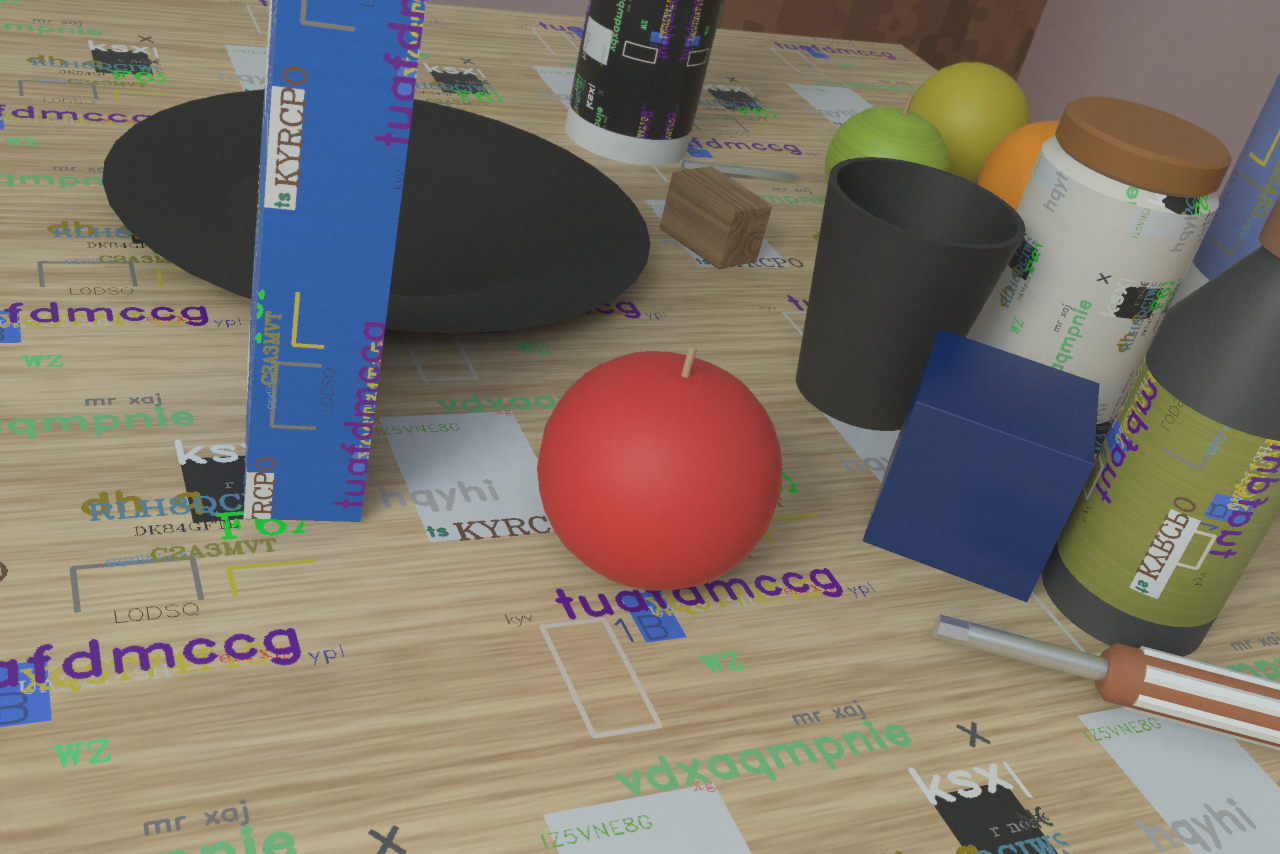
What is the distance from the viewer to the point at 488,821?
345mm

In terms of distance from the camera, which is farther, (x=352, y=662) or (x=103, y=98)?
(x=103, y=98)

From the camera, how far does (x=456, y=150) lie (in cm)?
67.0

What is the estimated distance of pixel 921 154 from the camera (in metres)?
0.690

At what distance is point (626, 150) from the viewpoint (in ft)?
2.375

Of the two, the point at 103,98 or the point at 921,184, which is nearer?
the point at 921,184

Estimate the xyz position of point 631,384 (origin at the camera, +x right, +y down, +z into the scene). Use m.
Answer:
(-0.003, -0.013, 0.404)

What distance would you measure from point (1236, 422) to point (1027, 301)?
158mm

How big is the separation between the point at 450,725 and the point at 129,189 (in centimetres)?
30.0

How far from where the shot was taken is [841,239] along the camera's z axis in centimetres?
51.2

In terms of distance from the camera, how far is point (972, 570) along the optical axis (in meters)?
0.473

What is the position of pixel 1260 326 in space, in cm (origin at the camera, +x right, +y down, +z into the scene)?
(18.6, -3.0, 40.5)

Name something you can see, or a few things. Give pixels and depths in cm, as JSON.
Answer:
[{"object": "ball", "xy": [971, 112], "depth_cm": 75.2}]

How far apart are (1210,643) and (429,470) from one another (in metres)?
0.280

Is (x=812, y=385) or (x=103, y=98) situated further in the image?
(x=103, y=98)

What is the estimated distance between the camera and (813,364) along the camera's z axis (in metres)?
0.547

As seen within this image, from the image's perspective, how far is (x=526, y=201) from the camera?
64.5 cm

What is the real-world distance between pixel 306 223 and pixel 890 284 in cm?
23.0
